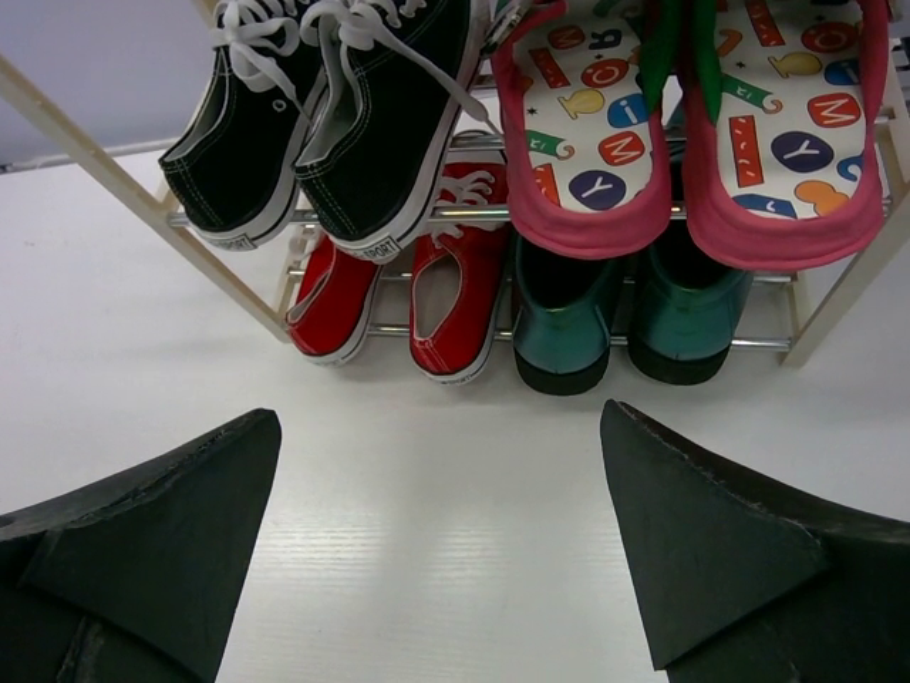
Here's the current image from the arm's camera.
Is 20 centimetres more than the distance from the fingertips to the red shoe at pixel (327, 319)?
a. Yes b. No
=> b
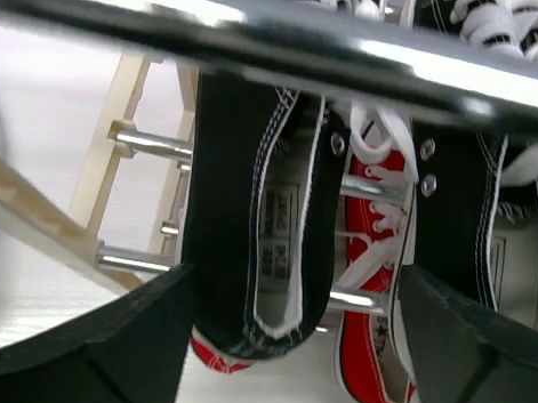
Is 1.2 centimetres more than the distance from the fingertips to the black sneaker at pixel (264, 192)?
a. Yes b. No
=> b
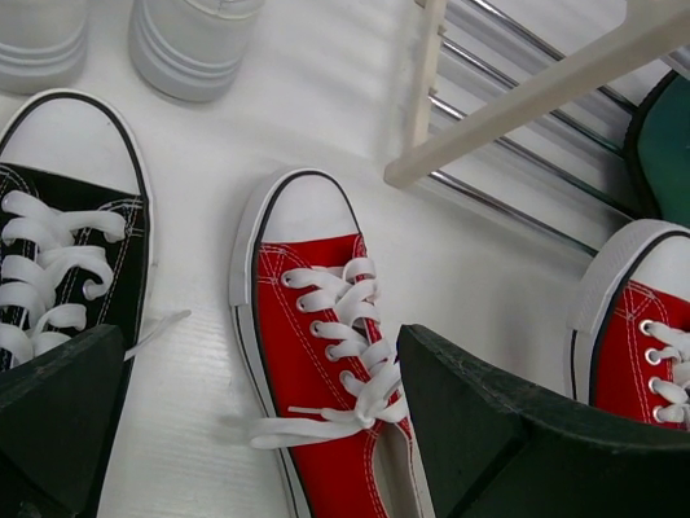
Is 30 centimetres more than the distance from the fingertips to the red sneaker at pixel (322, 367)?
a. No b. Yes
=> b
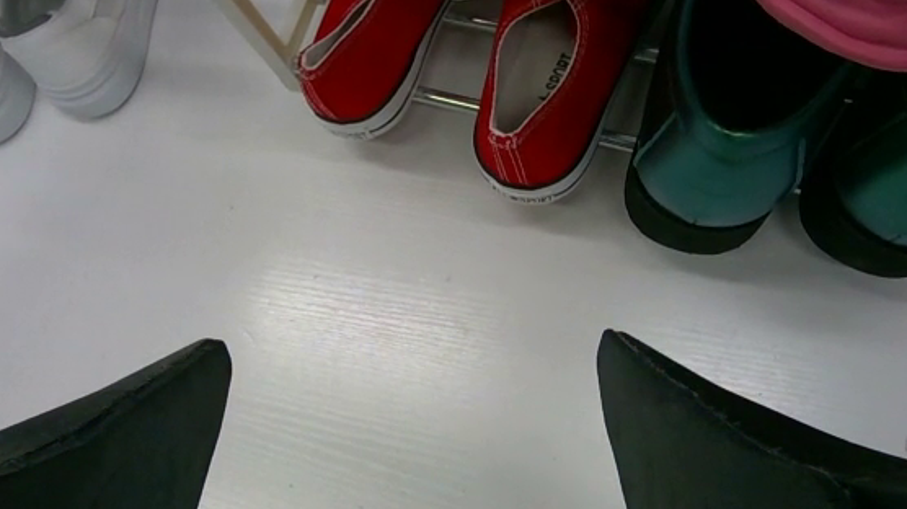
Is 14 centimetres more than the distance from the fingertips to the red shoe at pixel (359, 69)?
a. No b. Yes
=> a
